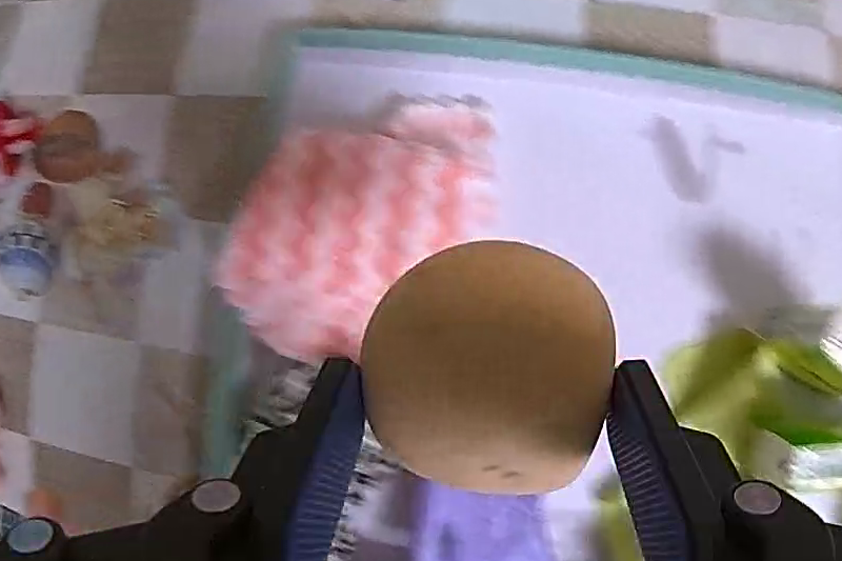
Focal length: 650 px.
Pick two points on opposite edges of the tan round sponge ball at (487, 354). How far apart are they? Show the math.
Real size ≈ 4.7 cm
Opposite edges: (465, 490), (507, 241)
Size in the image = √((507 − 465)² + (490 − 241)²) = 253 px
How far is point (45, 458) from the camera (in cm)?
26.0
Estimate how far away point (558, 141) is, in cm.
28.5
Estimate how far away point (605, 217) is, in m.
0.278
